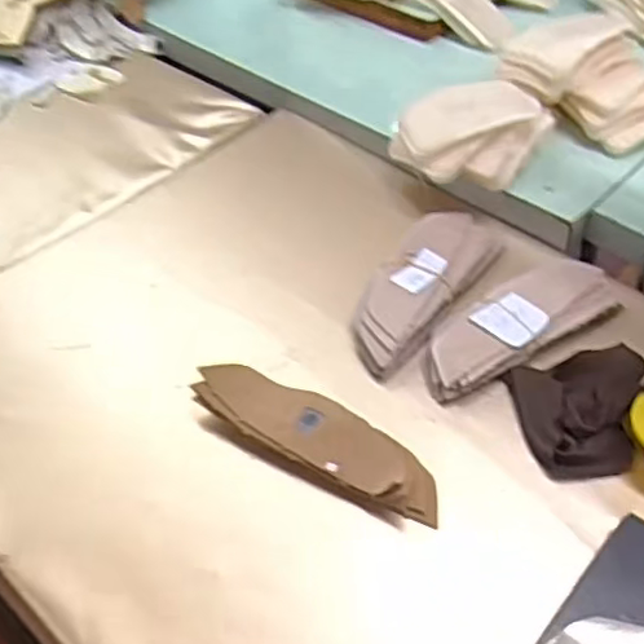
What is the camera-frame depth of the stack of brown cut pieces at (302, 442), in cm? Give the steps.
Edges: (199, 367), (438, 501)
Actual size across the view ≈ 20.4 cm
Apparent size = √((438 − 199)² + (501 − 367)²) = 274 px
Focal length ≈ 780 px
Depth = focal length × actual size ÷ apparent size = 780 × 20.4 ÷ 274 = 58.1 cm
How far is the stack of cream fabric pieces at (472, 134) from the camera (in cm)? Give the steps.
Edges: (395, 128), (551, 128)
Actual size across the view ≈ 15.5 cm
Apparent size = 551 − 395 = 156 px
Depth = focal length × actual size ÷ apparent size = 780 × 15.5 ÷ 156 = 77.5 cm
